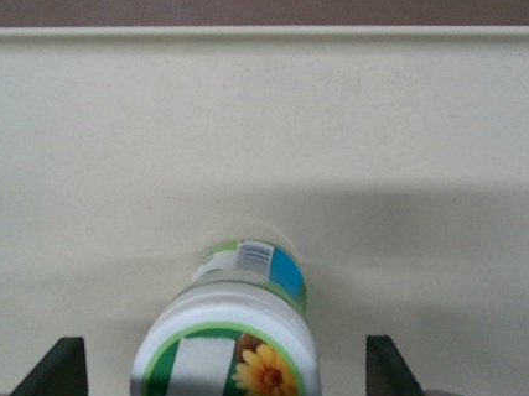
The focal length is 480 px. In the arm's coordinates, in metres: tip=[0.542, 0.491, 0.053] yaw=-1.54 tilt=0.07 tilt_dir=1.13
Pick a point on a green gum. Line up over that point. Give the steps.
Green gum: at (228, 368)
Going straight down, the gripper lands at: (228, 340)
Error right in the image ≈ 0.003 m
Error up in the image ≈ 0.003 m
Image right, in the arm's axes = (cos(yaw), sin(yaw)) = (cos(-1.54), sin(-1.54)) = (0.031, -1.000)
Image up, in the arm's axes = (-sin(yaw), cos(yaw)) = (1.000, 0.031)
Move = error right × image right + error up × image up = 0.003 × (0.031, -1.000) + 0.003 × (1.000, 0.031) = (0.003, -0.003) m
New position = tip + move = (0.542, 0.491) + (0.003, -0.003) = (0.545, 0.488) m
Distance to move = √(0.003² + (-0.003)²) = 0.004 m
Already lined up (within 0.02 m)? 0.004 < 0.02, so yes
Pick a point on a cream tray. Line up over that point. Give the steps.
Cream tray: at (43, 151)
Going straight down, the gripper lands at: (228, 340)
Error right in the image ≈ -0.090 m
Error up in the image ≈ 0.061 m
Image right, in the arm's axes = (cos(yaw), sin(yaw)) = (cos(-1.54), sin(-1.54)) = (0.031, -1.000)
Image up, in the arm's axes = (-sin(yaw), cos(yaw)) = (1.000, 0.031)
Move = error right × image right + error up × image up = -0.090 × (0.031, -1.000) + 0.061 × (1.000, 0.031) = (0.058, 0.092) m
New position = tip + move = (0.542, 0.491) + (0.058, 0.092) = (0.600, 0.583) m
Distance to move = √(0.058² + 0.092²) = 0.109 m
Already lined up (within 0.02 m)? 0.109 ≥ 0.02, so no
